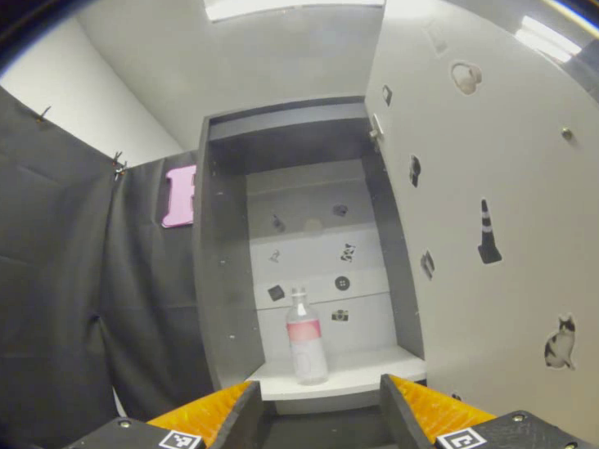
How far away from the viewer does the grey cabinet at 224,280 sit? That's 50.8 centimeters.
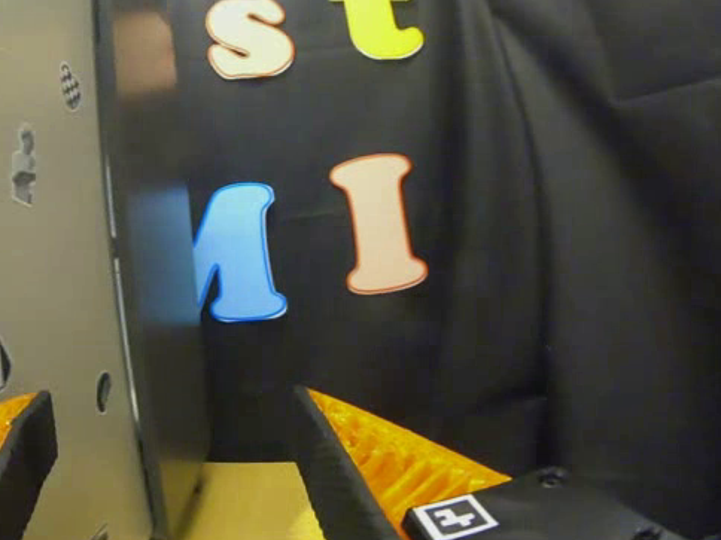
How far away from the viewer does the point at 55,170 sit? That's 30.0 centimeters.
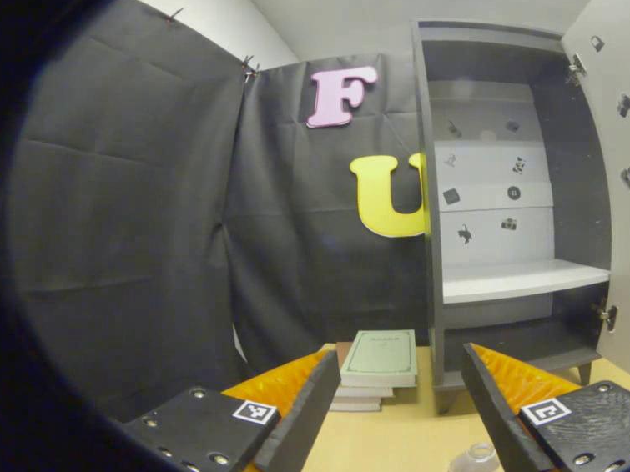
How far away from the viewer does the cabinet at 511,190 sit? That's 57.1 centimeters.
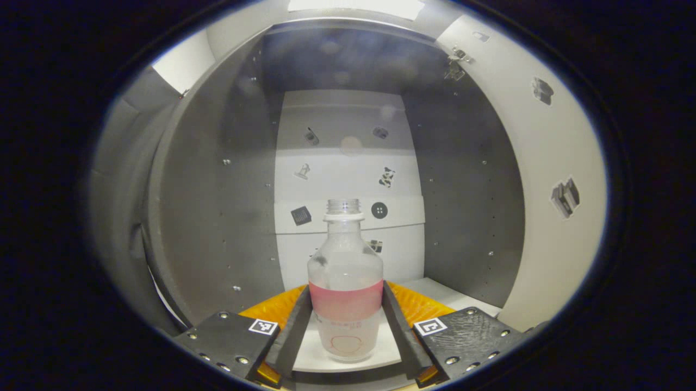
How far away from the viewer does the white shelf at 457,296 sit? That's 23.9 centimeters.
